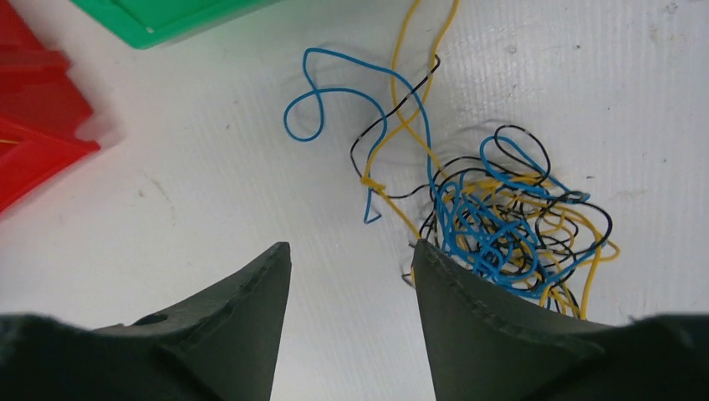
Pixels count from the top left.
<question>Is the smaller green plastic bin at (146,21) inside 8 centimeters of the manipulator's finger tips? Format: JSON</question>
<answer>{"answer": false}</answer>
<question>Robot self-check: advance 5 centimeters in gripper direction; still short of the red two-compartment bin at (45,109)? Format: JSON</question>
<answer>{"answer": true}</answer>
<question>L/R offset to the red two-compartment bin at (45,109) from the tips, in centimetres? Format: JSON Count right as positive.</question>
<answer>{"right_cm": -16.9}</answer>
